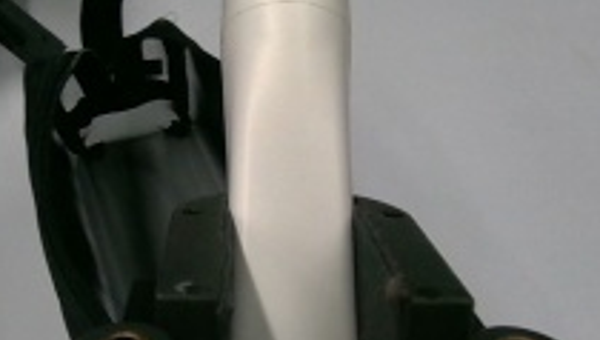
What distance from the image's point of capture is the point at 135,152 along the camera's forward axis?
281mm

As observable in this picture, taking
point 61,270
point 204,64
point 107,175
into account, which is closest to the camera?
point 61,270

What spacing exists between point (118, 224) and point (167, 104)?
62 millimetres

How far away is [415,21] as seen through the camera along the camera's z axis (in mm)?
351

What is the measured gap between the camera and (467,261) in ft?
0.83

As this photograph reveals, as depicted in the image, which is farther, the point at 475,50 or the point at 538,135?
the point at 475,50

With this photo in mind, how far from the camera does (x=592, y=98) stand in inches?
12.40

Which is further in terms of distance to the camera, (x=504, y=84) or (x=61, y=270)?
(x=504, y=84)

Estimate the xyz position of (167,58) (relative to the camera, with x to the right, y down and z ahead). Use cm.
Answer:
(-5.6, -4.7, 25.7)

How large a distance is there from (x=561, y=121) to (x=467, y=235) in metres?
0.08

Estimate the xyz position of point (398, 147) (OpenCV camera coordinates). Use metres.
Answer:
(0.044, -0.010, 0.291)

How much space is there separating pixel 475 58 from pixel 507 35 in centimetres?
2.7

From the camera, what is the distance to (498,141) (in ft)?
0.97

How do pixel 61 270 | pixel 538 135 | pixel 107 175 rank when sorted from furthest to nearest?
pixel 538 135 → pixel 107 175 → pixel 61 270

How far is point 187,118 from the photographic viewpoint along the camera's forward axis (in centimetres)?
28.3

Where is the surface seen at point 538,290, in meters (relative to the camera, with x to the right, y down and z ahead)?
(0.090, 0.046, 0.246)

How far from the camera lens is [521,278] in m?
0.25

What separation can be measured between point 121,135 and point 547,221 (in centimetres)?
18.9

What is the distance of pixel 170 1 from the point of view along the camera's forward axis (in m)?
0.36

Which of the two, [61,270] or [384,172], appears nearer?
[61,270]

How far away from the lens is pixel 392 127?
0.30m

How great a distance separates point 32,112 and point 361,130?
0.15 metres
